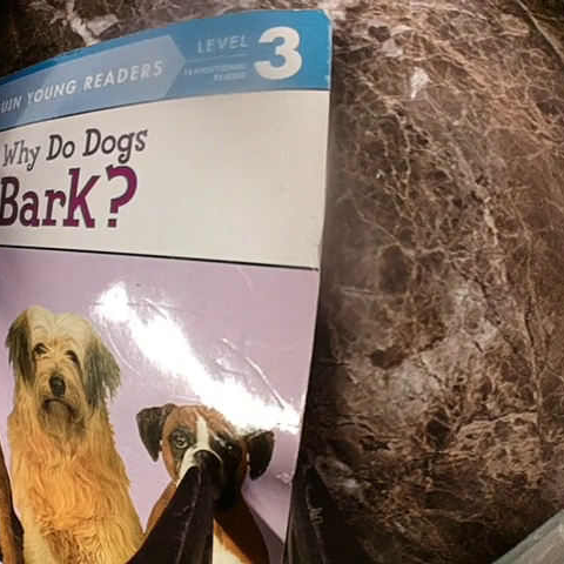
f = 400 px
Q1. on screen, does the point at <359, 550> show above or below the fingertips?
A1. below

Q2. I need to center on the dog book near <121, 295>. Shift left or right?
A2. left

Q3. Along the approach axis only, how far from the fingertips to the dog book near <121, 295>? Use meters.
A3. 0.027 m

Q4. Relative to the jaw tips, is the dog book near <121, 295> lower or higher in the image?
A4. higher

